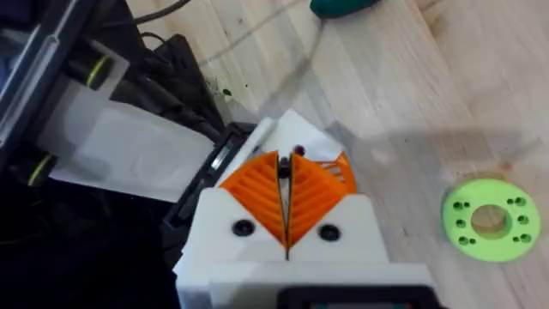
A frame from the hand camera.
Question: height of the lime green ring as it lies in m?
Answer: 0.021 m

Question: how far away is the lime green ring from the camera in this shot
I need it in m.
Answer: 0.326 m

